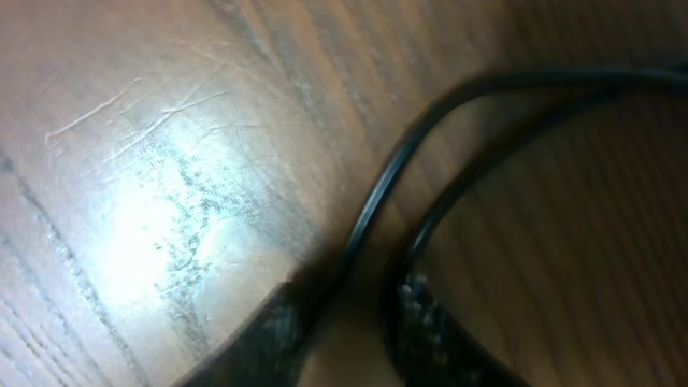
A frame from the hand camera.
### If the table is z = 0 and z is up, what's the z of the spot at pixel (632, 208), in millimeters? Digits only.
0

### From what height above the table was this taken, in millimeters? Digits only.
89

